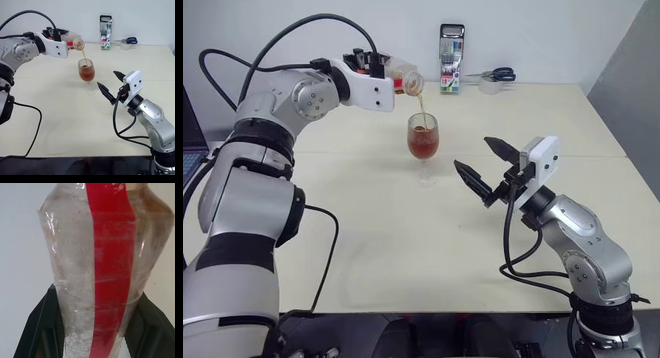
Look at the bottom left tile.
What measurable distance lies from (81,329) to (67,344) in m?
0.02

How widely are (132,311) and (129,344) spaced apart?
1.9 cm

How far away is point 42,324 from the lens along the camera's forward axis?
0.06 metres

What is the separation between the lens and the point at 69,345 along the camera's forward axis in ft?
0.26

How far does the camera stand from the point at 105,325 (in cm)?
6.8

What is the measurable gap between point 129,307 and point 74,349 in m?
0.04

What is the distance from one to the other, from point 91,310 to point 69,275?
1.8 cm

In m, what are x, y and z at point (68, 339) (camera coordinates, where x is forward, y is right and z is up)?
(0.077, -0.010, -0.037)

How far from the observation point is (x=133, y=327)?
2.75 inches

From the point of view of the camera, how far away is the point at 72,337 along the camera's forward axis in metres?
0.07

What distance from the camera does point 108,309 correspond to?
6.5 cm

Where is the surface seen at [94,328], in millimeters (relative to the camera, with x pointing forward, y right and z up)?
(69, 4, -28)

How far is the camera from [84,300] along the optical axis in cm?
6.4

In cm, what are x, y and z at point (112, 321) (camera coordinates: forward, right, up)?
(6.8, 1.2, -2.4)

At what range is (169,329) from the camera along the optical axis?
2.62 inches

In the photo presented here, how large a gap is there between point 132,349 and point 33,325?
0.05m

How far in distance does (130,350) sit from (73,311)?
0.04 meters

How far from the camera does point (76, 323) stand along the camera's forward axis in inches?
2.72
